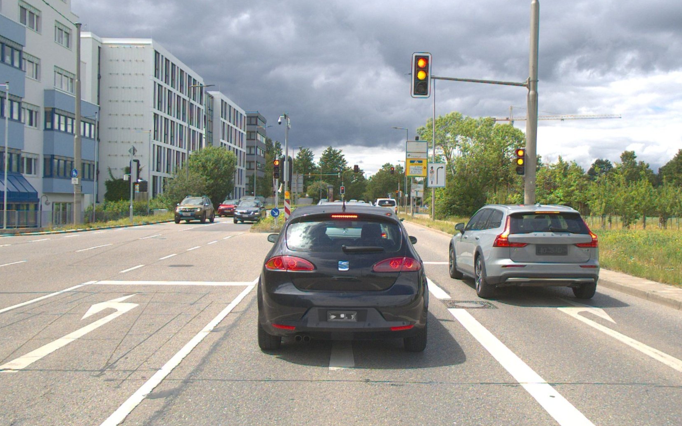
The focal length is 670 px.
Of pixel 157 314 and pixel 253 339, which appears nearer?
pixel 253 339

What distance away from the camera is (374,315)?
6232 millimetres

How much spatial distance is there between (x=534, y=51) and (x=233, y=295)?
15.5 metres

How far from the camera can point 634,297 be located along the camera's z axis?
35.5ft

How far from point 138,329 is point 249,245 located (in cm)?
1449

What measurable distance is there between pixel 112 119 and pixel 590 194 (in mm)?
53092

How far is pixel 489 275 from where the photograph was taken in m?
10.6

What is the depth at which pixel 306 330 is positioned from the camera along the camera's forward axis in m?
6.25

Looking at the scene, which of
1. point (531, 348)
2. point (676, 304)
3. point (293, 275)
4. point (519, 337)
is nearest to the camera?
point (293, 275)

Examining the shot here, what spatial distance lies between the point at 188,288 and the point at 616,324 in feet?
22.5

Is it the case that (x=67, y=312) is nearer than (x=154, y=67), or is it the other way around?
(x=67, y=312)

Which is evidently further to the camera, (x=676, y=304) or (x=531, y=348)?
(x=676, y=304)

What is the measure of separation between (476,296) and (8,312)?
6996 mm

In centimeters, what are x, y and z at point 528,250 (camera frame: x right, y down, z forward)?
(282, 54, 1000)

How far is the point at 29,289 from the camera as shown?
11513mm

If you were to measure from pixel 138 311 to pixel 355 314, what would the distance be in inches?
162

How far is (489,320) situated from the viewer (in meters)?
8.73

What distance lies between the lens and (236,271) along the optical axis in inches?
567

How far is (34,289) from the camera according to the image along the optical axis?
11.4 m

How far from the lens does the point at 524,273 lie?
9.92 m

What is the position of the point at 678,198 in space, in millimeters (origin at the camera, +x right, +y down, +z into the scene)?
(28173, -1129, 55099)

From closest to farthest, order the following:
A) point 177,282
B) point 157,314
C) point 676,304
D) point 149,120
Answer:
point 157,314 < point 676,304 < point 177,282 < point 149,120

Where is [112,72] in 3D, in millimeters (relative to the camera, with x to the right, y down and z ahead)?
(-26581, -15555, 77958)
